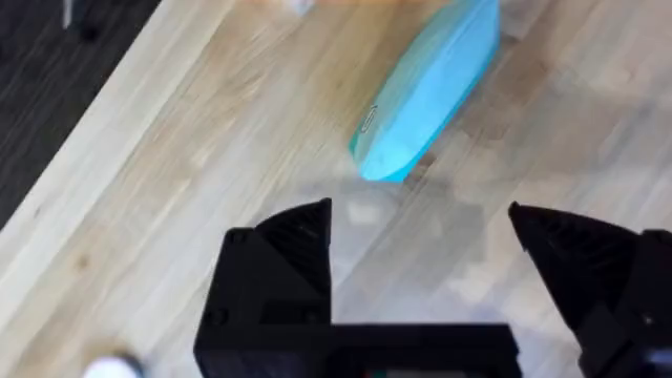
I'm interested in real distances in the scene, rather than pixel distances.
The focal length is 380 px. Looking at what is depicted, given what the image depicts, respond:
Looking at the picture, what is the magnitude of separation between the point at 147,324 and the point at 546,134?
0.54 meters

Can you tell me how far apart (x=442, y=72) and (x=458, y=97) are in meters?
0.04

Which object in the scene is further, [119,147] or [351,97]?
[119,147]

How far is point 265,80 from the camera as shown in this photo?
0.48m

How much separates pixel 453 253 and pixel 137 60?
1.547ft

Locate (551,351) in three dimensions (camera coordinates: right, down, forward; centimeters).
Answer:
(24.5, 17.7, 42.8)

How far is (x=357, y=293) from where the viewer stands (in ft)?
1.50

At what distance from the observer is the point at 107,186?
506 millimetres

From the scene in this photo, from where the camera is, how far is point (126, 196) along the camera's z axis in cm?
50.2

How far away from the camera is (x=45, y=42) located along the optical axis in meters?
1.51

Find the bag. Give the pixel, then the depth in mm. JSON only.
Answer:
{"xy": [431, 89], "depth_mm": 374}

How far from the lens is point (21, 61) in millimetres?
1523

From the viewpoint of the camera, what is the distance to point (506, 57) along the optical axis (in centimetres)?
44.5

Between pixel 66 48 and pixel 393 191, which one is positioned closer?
pixel 393 191

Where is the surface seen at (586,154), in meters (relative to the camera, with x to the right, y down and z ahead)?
(0.285, -0.043, 0.430)

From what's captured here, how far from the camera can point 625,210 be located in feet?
1.39

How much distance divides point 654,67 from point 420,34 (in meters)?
0.26

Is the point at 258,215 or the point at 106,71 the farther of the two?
the point at 106,71
